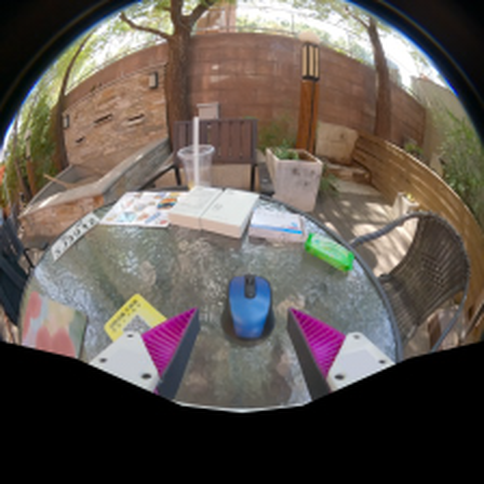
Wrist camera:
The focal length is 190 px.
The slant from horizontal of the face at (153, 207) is 0°.
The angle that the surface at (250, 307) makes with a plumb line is 84°.
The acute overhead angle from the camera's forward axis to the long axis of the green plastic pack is 57°.
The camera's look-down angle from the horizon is 43°.
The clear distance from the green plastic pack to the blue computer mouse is 10.7 cm.
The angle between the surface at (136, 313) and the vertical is 89°.
